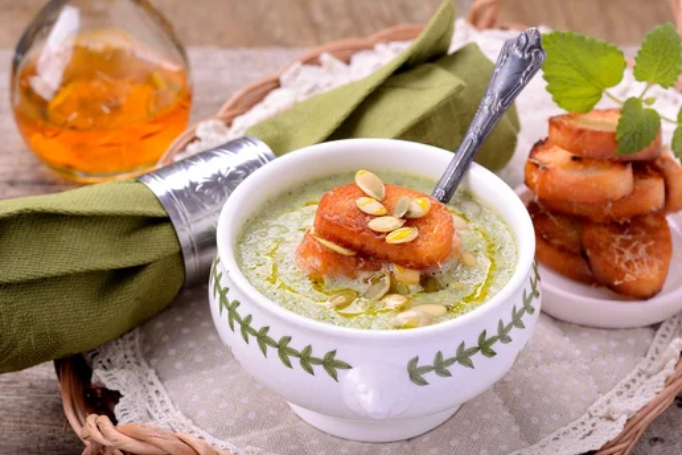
[request] Tell me the width of the white ceramic bowl at (370,359) in the real world. Roughly is fine.
[reply] 12 cm.
[request] Find the depth of the lace doily at (491,423). Roughly is fine.
[reply] 67 cm.
[request] What is the depth value of the mint sprig at (637,118)? Roughly is fine.
[reply] 70 cm.
[request] The white ceramic bowl at (370,359) from the white plate at (624,307), distance? Roughly is fine.
[reply] 16 cm.
